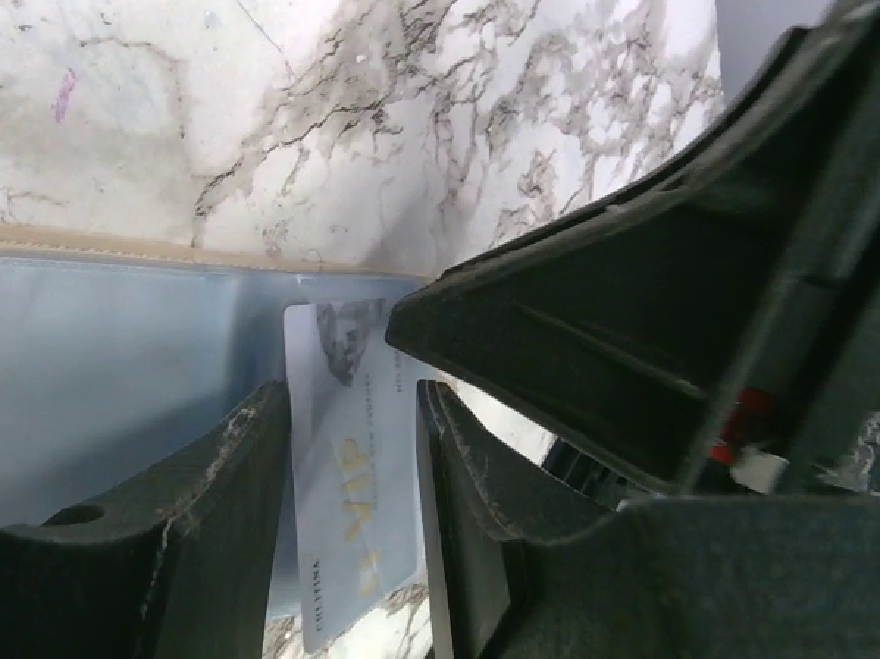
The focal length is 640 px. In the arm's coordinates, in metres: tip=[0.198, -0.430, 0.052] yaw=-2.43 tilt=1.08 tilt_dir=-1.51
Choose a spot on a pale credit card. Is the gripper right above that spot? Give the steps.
Pale credit card: pixel (351, 376)
Spot straight below the gripper: (313, 386)
Offset right in the image ~ 0.014 m
Offset up in the image ~ 0.001 m
Image right, in the arm's axes = (cos(yaw), sin(yaw)) = (cos(-2.43), sin(-2.43)) = (-0.757, -0.653)
Image up, in the arm's axes = (-sin(yaw), cos(yaw)) = (0.653, -0.757)
Move = offset right * image right + offset up * image up = 0.014 * (-0.757, -0.653) + 0.001 * (0.653, -0.757) = (-0.010, -0.010) m
New position = tip + move = (0.198, -0.430) + (-0.010, -0.010) = (0.188, -0.440) m
Distance to move = sqrt((-0.010)**2 + (-0.010)**2) = 0.014 m
Lined up (within 0.02 m)? 0.014 < 0.02, so yes
